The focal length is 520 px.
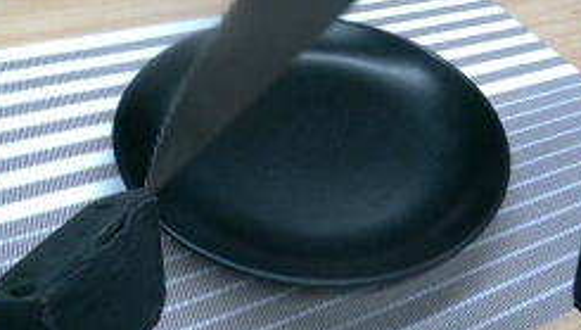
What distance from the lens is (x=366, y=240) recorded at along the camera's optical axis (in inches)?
9.73

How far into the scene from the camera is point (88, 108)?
31.7 centimetres

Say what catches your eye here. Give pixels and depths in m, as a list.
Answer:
- serrated blade (262,43): 0.107 m

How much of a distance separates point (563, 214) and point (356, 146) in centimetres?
12.2

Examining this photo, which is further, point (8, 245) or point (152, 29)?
point (152, 29)

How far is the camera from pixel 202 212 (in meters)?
0.249

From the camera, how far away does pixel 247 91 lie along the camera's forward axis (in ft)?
0.370

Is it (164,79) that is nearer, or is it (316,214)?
(316,214)

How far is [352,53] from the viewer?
0.347m

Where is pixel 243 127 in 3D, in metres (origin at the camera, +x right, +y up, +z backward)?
(-0.027, 0.022, -0.300)

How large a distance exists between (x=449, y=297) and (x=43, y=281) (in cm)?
21.0

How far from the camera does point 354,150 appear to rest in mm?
293

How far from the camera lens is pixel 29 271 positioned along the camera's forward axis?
0.224ft

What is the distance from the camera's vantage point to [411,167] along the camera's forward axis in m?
0.287

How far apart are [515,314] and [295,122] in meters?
0.158

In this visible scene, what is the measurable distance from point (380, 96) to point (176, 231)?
16.5cm

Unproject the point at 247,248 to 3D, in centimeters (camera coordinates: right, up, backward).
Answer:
(-1.9, -3.7, -23.1)

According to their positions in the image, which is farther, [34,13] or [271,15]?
[34,13]
